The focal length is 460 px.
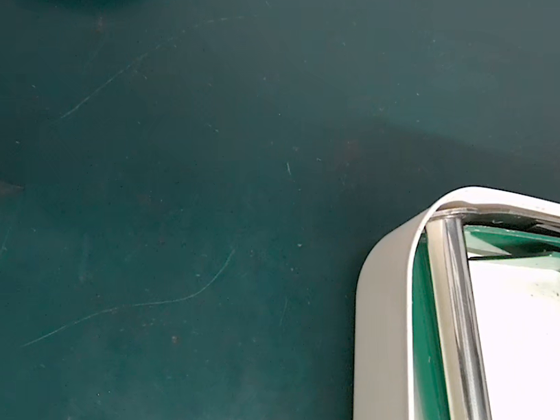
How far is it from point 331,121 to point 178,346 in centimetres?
16.1

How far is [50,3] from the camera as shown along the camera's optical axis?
0.273 m

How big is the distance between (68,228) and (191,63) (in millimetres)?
113

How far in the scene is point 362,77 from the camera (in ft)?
1.060

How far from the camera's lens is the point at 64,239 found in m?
0.247

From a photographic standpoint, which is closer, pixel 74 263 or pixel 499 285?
pixel 74 263

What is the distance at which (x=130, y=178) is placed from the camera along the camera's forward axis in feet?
0.863

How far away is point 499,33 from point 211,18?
0.793 ft

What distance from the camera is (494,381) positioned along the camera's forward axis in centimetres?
29.2

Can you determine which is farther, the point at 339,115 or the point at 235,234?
the point at 339,115

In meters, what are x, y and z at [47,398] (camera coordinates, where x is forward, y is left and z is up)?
(0.228, 0.106, -0.083)

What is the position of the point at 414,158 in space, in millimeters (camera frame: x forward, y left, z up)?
(320, -97, 34)

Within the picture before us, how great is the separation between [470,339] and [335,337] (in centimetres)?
7.9

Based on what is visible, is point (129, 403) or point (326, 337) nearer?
point (129, 403)

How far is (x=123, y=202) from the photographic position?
0.259 meters

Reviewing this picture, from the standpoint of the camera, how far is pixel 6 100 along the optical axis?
255 mm

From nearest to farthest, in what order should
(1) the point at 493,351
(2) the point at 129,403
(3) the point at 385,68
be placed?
(2) the point at 129,403, (1) the point at 493,351, (3) the point at 385,68

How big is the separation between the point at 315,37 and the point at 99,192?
0.168 m

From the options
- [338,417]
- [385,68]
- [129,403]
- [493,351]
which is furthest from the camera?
[385,68]

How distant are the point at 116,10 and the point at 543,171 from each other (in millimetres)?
324

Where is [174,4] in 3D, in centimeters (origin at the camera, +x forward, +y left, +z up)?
(29.5, 6.1, 11.5)

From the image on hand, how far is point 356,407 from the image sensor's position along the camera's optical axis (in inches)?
9.98

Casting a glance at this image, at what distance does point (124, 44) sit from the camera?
28.0cm
